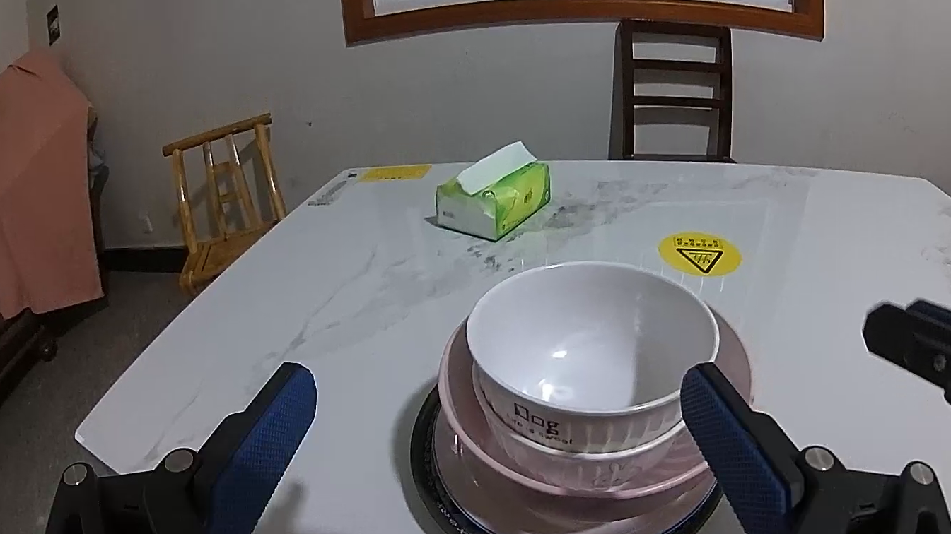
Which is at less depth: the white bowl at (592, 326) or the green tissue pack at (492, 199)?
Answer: the white bowl
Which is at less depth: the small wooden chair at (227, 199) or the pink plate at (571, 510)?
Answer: the pink plate
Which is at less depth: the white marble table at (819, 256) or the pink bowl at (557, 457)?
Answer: the pink bowl
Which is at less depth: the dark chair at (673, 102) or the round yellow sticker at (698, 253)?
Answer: the round yellow sticker
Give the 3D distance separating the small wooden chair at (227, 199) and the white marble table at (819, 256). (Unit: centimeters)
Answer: around 156.0 centimeters
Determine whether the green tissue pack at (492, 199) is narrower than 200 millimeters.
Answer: yes
